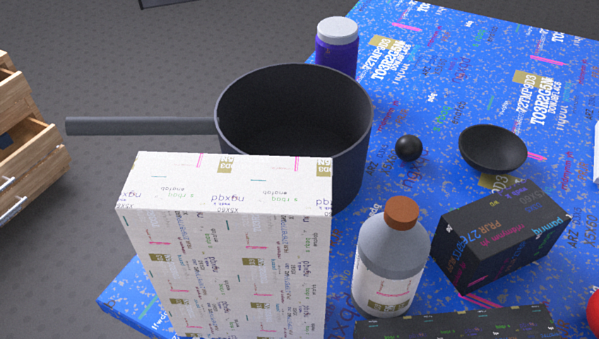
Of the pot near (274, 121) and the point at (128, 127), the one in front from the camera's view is the point at (128, 127).
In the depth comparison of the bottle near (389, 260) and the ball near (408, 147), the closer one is the bottle.
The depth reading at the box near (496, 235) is 19.1 inches.
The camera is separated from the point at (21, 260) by 49.9 inches.
